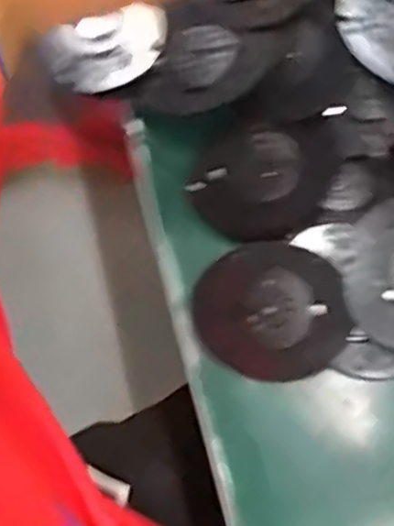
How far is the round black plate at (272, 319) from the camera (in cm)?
36.9
